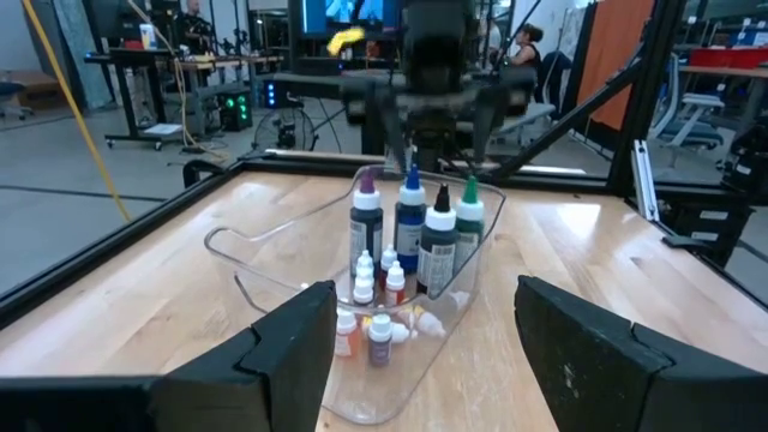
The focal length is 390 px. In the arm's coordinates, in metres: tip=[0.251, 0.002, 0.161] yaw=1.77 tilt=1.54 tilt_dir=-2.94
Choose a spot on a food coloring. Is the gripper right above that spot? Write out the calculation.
Food coloring: pixel (412, 234)
Spot straight below the gripper: below the picture
Gap right in the picture ≈ 0.016 m
Gap up in the picture ≈ 0.246 m
Picture right, in the arm's axes = (cos(yaw), sin(yaw)) = (cos(1.77), sin(1.77)) = (-0.198, 0.980)
Picture up, in the arm's axes = (-sin(yaw), cos(yaw)) = (-0.980, -0.198)
Move = gap right × picture right + gap up × picture up = 0.016 × (-0.198, 0.980) + 0.246 × (-0.980, -0.198) = (-0.244, -0.033) m
Target = tip + move = (0.251, 0.002) + (-0.244, -0.033) = (0.007, -0.031) m
Distance to move = √((-0.244)² + (-0.033)²) = 0.246 m
Lined up (within 0.02 m)? 0.246 ≥ 0.02, so no
